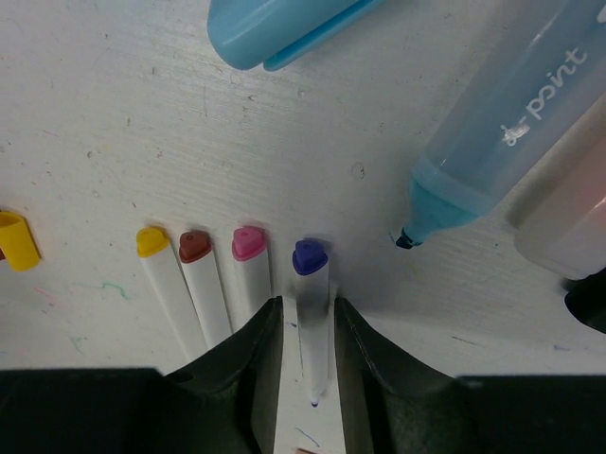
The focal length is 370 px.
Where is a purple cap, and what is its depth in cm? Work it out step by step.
Position in the image: (310, 257)
Endpoints: (301, 241), (315, 271)
Span in the image = √((315 − 301)² + (271 − 241)²) = 33 px
Actual span ≈ 1.2 cm
Distance from the camera = focal length × actual span / span in the image = 370 × 1.2 / 33 = 13.5 cm
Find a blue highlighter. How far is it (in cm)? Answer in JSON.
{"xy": [251, 32], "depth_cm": 7.6}
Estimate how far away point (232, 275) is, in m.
0.159
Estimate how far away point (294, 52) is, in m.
0.083
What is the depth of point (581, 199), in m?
0.088
